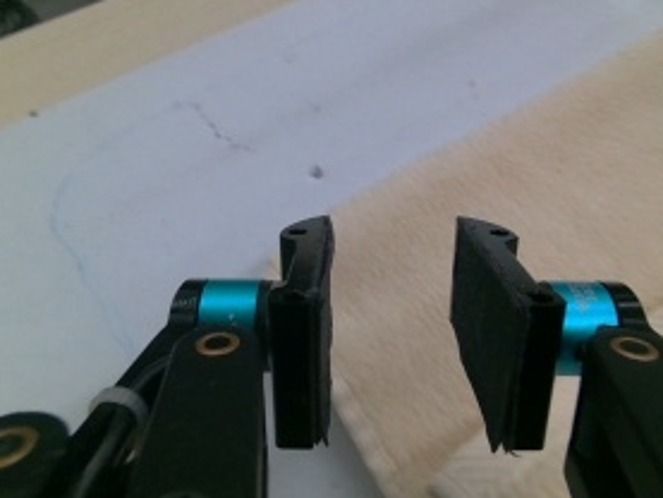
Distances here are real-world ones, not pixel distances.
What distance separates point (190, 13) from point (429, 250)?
0.17 m

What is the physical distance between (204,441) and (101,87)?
0.21 m

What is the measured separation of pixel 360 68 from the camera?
23.3 centimetres

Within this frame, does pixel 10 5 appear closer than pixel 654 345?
No

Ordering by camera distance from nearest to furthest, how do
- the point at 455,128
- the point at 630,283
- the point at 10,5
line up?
the point at 630,283 → the point at 455,128 → the point at 10,5

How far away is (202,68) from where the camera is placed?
23.3cm

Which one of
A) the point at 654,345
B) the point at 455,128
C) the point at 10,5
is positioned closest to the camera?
the point at 654,345

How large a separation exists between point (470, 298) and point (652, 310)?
0.386ft

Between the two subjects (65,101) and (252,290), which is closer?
(252,290)

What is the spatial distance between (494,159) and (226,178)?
0.354 ft

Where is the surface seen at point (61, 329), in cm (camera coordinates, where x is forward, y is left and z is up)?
(17.4, 8.9, -2.7)

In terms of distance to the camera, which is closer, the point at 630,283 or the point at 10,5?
the point at 630,283

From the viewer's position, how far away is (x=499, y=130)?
21.7 centimetres

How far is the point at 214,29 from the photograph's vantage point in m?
0.25

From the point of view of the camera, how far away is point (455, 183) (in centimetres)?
20.3

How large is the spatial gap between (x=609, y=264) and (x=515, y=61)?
0.11 meters

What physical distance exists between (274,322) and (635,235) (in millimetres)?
170

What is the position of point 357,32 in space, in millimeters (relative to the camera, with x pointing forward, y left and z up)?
(245, -13, 103)

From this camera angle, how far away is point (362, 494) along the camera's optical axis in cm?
15.1

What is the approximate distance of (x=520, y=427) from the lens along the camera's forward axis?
3.10 inches

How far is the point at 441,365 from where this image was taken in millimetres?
169

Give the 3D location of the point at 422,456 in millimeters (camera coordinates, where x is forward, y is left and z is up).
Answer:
(156, -27, -62)

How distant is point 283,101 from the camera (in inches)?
8.78
